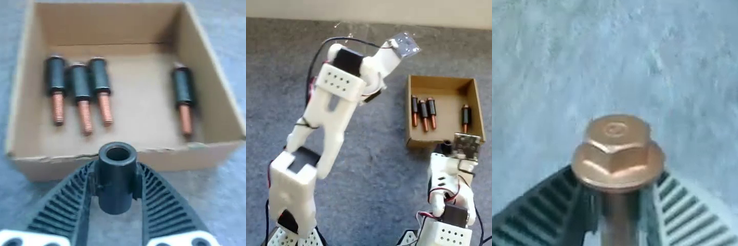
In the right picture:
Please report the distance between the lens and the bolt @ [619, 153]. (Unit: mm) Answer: 113mm
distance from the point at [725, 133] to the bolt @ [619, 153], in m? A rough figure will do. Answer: 0.14m
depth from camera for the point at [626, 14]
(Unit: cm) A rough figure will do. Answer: 24cm
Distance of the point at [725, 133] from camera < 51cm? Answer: Yes
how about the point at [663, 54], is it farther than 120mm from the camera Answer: Yes
